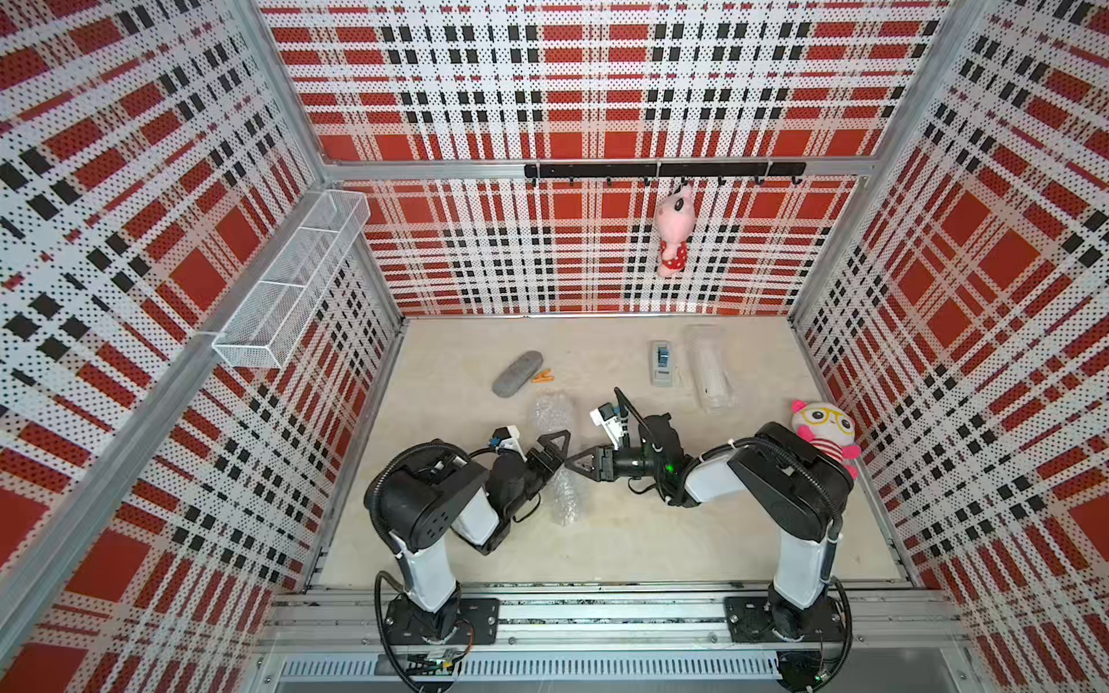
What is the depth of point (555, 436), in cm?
85.8
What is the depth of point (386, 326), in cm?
124.7
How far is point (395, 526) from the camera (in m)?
0.487
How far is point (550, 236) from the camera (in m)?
1.083
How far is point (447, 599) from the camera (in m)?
0.647
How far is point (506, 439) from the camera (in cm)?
85.1
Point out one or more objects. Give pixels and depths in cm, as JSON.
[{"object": "grey tape dispenser", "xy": [662, 353], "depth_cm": 107.1}, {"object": "pink hanging plush toy", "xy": [673, 222], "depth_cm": 92.5}, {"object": "aluminium base rail", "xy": [335, 626], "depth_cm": 75.8}]
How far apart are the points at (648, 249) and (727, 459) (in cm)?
68.5
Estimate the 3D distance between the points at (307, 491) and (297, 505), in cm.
3.7
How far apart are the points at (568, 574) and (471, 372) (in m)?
0.557
